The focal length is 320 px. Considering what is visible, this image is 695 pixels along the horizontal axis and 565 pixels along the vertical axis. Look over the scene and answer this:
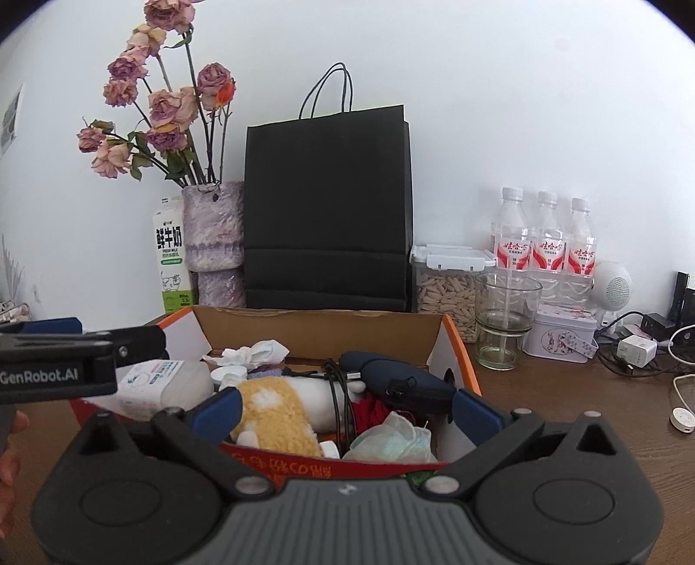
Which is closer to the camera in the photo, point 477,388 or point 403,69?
point 477,388

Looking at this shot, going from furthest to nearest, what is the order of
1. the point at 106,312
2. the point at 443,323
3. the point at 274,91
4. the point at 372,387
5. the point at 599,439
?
1. the point at 106,312
2. the point at 274,91
3. the point at 443,323
4. the point at 372,387
5. the point at 599,439

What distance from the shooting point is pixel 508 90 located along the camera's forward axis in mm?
396

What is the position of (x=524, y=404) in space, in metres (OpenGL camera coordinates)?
(0.188, -0.097, -0.300)

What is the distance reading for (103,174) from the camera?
0.386 m

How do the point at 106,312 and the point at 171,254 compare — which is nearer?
the point at 171,254

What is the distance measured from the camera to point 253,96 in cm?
50.5

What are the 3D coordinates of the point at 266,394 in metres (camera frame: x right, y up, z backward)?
(-0.063, -0.061, -0.235)

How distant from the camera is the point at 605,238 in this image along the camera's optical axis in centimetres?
42.8

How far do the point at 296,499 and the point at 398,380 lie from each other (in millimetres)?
193

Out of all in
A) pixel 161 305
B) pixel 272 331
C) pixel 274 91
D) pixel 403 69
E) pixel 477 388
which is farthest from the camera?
pixel 161 305

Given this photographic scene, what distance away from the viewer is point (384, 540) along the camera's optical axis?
0.138 feet

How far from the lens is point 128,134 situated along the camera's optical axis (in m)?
0.424

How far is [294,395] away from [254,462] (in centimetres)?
8.6

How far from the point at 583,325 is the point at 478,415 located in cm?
37.1

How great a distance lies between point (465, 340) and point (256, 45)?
0.682 meters

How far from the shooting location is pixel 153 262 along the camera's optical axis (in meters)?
0.697

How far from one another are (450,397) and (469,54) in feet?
1.789

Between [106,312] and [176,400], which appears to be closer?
[176,400]

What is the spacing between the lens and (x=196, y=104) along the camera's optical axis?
0.374 m

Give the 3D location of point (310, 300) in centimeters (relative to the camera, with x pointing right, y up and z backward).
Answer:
(-5.8, 2.0, -48.4)

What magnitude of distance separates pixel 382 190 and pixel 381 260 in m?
0.095

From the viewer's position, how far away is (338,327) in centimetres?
37.9
